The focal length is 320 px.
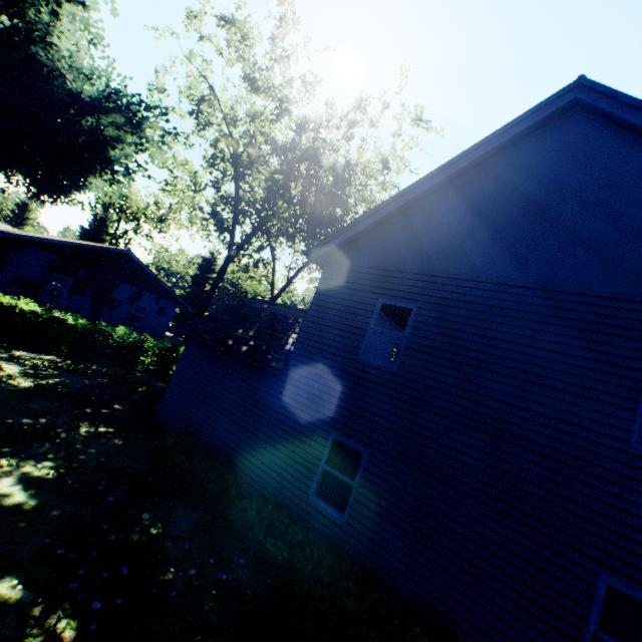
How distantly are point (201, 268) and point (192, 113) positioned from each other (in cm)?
3050

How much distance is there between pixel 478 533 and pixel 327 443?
3424 millimetres

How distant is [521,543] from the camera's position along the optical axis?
17.4ft

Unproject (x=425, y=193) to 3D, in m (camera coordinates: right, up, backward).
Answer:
(2.69, 3.28, -8.23)

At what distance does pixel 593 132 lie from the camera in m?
6.70

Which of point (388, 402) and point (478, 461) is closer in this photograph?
point (478, 461)

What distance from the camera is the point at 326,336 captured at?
28.6 ft

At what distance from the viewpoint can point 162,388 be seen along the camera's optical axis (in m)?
16.5

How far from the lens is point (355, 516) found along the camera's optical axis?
6.85 metres

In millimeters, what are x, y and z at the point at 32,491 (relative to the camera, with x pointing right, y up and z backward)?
(-5257, -3099, -5852)

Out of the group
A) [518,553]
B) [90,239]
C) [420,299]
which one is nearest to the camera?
[518,553]

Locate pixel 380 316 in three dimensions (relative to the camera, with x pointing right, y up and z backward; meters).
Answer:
(2.33, 0.18, -12.55)

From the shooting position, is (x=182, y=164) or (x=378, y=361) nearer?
(x=378, y=361)

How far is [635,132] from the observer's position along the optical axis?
6242 millimetres

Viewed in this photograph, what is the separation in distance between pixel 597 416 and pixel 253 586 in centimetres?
648

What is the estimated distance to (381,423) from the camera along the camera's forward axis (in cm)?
717

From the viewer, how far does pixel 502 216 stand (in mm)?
7180

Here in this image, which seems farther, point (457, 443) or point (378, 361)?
point (378, 361)

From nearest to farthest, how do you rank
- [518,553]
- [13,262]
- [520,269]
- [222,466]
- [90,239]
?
[518,553]
[520,269]
[222,466]
[13,262]
[90,239]

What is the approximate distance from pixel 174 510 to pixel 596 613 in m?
7.46

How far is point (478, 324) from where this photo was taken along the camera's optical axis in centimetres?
673

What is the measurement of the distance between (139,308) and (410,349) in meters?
28.4

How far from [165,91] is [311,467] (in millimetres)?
26498
